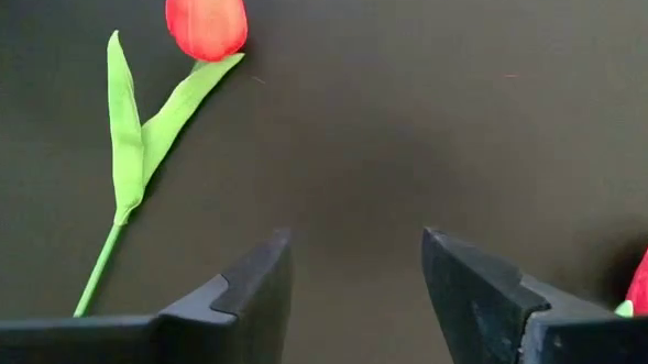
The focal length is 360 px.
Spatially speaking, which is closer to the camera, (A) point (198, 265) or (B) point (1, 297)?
(A) point (198, 265)

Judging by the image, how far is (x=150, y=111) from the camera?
0.664 feet

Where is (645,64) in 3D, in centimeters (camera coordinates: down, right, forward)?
(-5.5, 14.9, 16.0)

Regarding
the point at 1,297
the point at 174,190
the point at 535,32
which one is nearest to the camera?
the point at 535,32

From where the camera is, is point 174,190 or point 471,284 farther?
point 174,190

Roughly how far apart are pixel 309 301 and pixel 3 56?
23.1cm

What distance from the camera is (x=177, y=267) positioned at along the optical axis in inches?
8.08

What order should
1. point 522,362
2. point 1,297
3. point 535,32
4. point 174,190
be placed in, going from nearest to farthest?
point 522,362 < point 535,32 < point 174,190 < point 1,297

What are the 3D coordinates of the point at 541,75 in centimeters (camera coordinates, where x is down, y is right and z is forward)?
(-5.2, 10.5, 16.8)

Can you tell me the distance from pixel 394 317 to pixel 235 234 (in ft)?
0.32

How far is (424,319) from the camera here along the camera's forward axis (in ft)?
0.61

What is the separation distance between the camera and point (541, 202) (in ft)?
0.56

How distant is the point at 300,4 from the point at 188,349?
182 millimetres

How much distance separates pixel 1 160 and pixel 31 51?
68 mm

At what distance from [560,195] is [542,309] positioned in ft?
0.45

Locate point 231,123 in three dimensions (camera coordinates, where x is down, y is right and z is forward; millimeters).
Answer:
(-32, -50, 195)

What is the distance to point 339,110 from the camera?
0.608ft

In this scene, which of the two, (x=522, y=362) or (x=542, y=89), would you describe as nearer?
(x=522, y=362)

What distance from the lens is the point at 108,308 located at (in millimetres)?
214

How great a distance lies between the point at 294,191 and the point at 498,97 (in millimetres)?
114

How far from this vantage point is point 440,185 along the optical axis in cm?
17.9

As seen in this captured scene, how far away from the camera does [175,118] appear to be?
190 mm

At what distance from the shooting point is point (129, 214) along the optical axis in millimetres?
207
